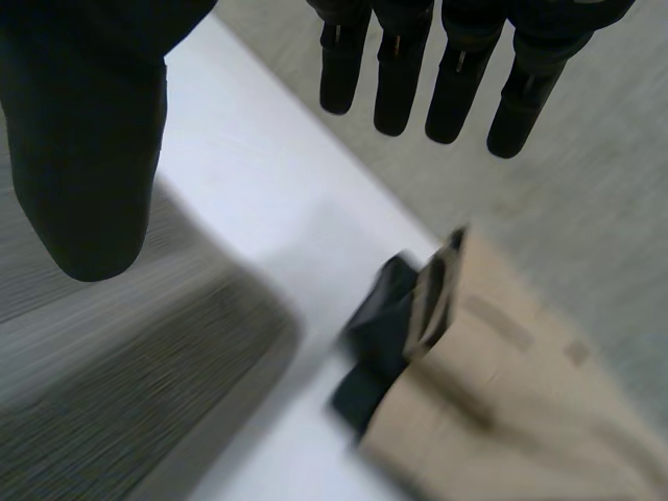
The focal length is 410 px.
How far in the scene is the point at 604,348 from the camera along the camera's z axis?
59.3 cm

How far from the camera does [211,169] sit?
366mm

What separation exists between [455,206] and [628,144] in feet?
0.749

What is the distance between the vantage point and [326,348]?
1.009 ft

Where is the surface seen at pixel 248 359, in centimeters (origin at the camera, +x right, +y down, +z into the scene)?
(-5.0, 6.9, 25.3)

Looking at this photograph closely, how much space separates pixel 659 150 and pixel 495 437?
0.472m

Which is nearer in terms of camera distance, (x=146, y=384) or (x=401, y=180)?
(x=146, y=384)

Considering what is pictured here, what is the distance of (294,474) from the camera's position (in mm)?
220

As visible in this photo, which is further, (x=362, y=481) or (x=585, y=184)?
(x=585, y=184)

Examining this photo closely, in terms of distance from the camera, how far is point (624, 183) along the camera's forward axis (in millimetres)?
531

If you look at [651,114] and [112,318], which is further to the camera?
[651,114]

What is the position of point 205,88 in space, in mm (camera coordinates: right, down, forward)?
(-144, -183, 471)

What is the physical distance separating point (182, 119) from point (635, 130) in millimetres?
540

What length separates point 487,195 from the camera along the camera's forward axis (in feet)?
1.977

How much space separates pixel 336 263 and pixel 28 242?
0.251 meters

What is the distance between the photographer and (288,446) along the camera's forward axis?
23.0cm

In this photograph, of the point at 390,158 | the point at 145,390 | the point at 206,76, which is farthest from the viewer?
the point at 390,158

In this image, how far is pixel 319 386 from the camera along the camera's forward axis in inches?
10.90

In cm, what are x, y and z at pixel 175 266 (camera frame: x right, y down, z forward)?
(-9.9, 1.3, 26.4)

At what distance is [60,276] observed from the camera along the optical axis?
20.9cm

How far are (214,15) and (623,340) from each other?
819 mm

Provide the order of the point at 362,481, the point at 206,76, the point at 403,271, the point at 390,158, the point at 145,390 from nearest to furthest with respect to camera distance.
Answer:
1. the point at 145,390
2. the point at 362,481
3. the point at 403,271
4. the point at 206,76
5. the point at 390,158

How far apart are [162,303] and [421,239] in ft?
1.504
